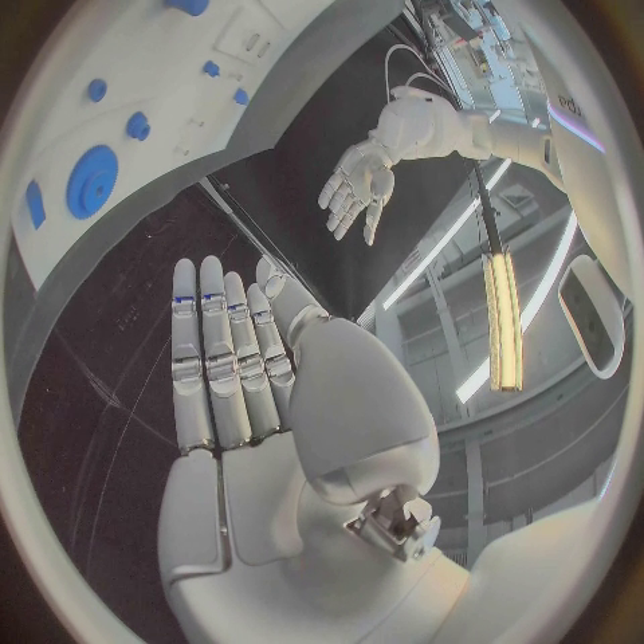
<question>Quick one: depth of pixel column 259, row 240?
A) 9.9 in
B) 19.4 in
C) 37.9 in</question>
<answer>C</answer>
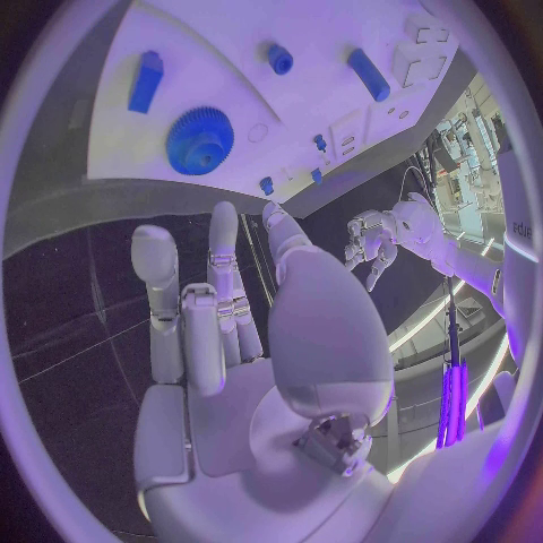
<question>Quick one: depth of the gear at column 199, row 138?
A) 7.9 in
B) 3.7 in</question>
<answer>B</answer>
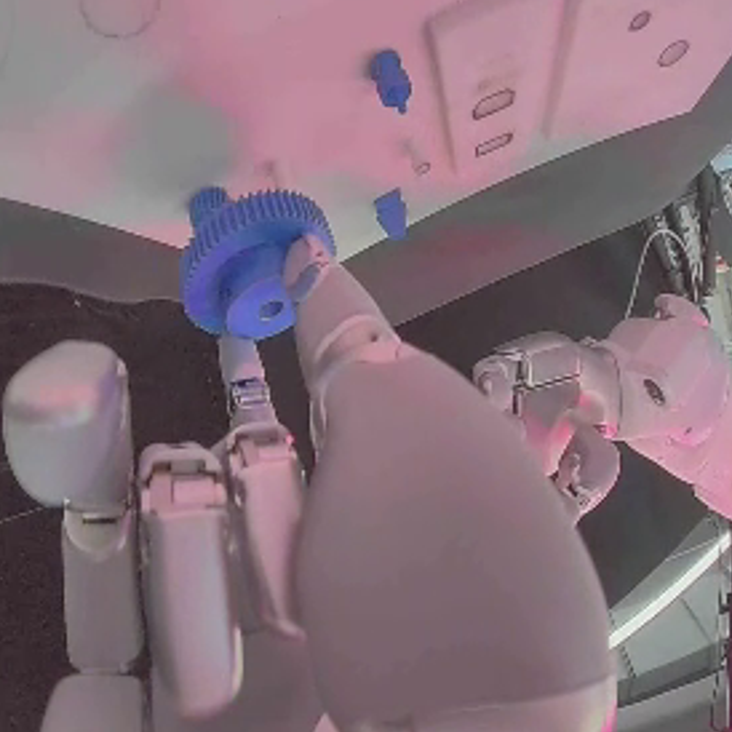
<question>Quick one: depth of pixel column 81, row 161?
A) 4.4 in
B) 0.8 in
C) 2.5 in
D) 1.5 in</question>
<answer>A</answer>
